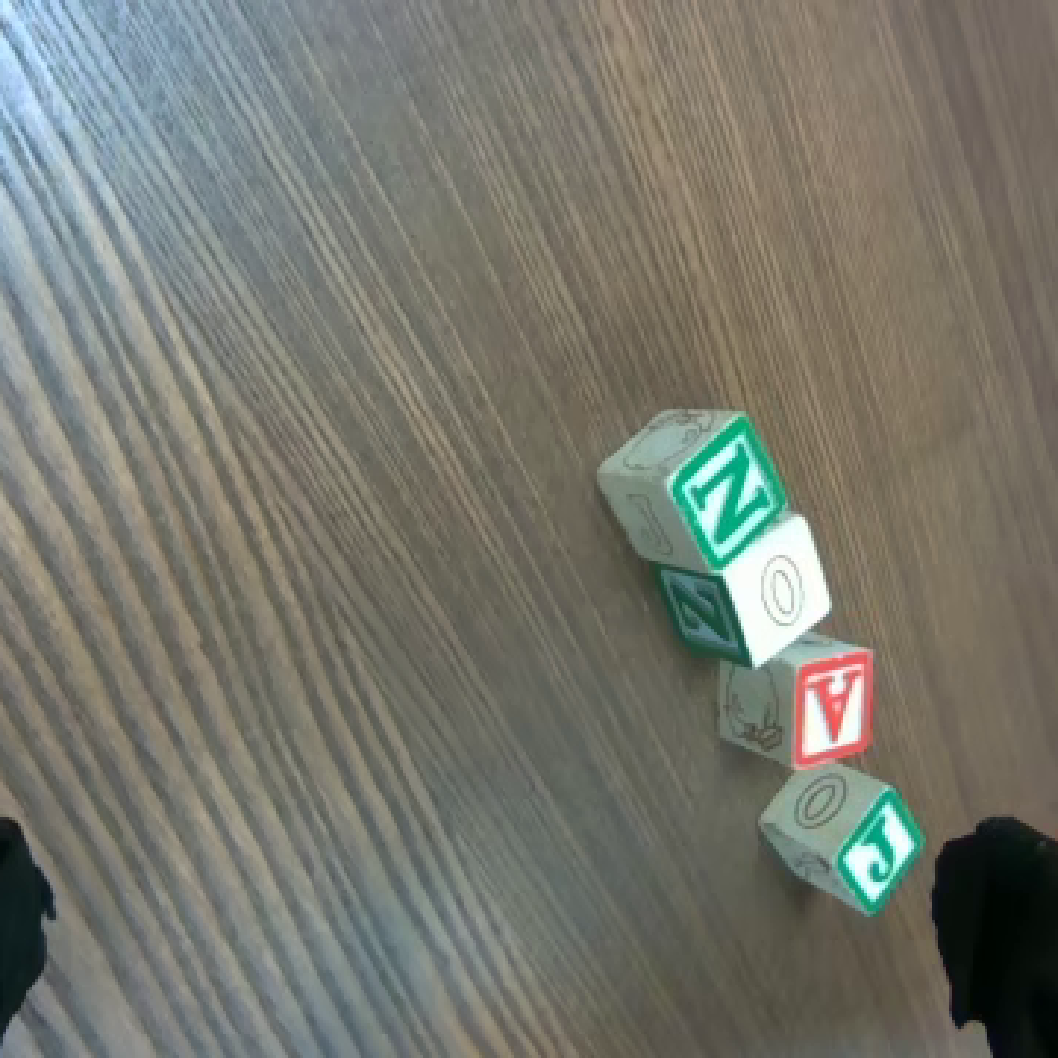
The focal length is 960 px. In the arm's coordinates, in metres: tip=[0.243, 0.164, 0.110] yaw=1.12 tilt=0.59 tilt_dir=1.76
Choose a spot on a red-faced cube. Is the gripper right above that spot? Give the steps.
Red-faced cube: at (800, 700)
Where the gripper would land: (222, 623)
Offset right in the picture ≈ 0.143 m
Offset up in the picture ≈ -0.029 m
Picture right, in the arm's axes = (cos(yaw), sin(yaw)) = (cos(1.12), sin(1.12)) = (0.436, 0.900)
Picture up, in the arm's axes = (-sin(yaw), cos(yaw)) = (-0.900, 0.436)
Move = offset right * picture right + offset up * picture up = 0.143 * (0.436, 0.900) + (-0.029) * (-0.900, 0.436) = (0.088, 0.116) m
New position = tip + move = (0.243, 0.164) + (0.088, 0.116) = (0.331, 0.280) m
Distance to move = sqrt(0.088^2 + 0.116^2) = 0.146 m
Lined up (within 0.02 m)? 0.146 >= 0.02, so no
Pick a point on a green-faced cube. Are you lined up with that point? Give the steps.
Green-faced cube: at (742, 612)
Where the gripper would land: (222, 623)
Offset right in the picture ≈ 0.120 m
Offset up in the picture ≈ -0.003 m
Picture right, in the arm's axes = (cos(yaw), sin(yaw)) = (cos(1.12), sin(1.12)) = (0.436, 0.900)
Picture up, in the arm's axes = (-sin(yaw), cos(yaw)) = (-0.900, 0.436)
Move = offset right * picture right + offset up * picture up = 0.120 * (0.436, 0.900) + (-0.003) * (-0.900, 0.436) = (0.055, 0.107) m
New position = tip + move = (0.243, 0.164) + (0.055, 0.107) = (0.298, 0.271) m
Distance to move = sqrt(0.055^2 + 0.107^2) = 0.120 m
Lined up (within 0.02 m)? 0.120 >= 0.02, so no
